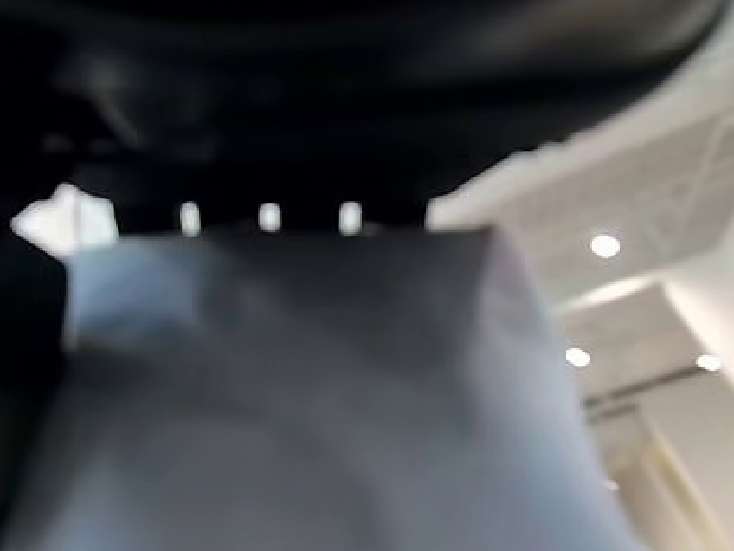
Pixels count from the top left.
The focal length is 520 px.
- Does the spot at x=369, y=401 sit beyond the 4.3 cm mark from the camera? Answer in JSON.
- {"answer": true}
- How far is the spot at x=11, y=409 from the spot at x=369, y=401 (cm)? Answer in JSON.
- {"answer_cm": 4.7}
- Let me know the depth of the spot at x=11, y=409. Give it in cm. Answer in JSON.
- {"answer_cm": 6.2}
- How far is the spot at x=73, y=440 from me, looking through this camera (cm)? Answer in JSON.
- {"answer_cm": 6.6}
